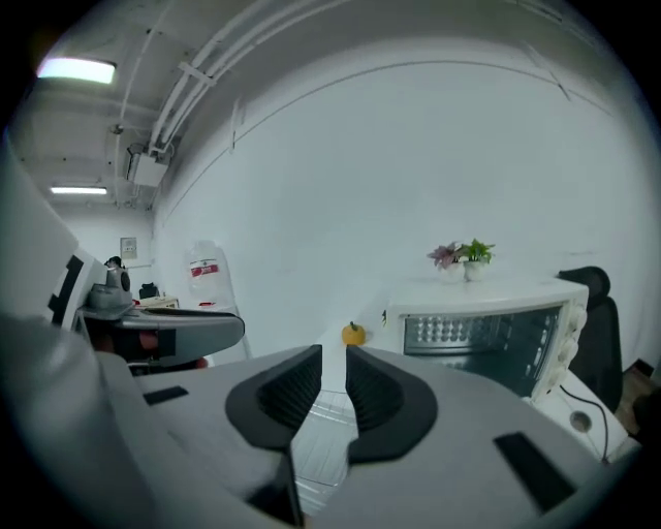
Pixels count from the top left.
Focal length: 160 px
[request] Depth of the point at (273, 165) from the viewer, in centimeters?
[reply] 79.2 centimetres
[request] How far does the camera sit from the point at (329, 154), in centimeters?
[reply] 65.0 centimetres
[request] Please compare the point at (227, 254) and the point at (428, 259) and say which is nearer to the camera.
[reply] the point at (428, 259)
[request] i need the depth for the point at (225, 173)
(in centimeters)
[reply] 99.9 centimetres
[request] The point at (221, 188) to the point at (428, 259), how far, in centimeters?
[reply] 150.3 centimetres
[request] How far from the camera would you say the point at (328, 235) is, in centimeters?
[reply] 69.6 centimetres
[request] Tell me how far it is between the point at (329, 154) and the point at (273, 165). (in centimeters)
[reply] 37.5 centimetres
[request] Using depth, how far is the point at (328, 235) from the point at (227, 254), in centimeters?
[reply] 84.7 centimetres
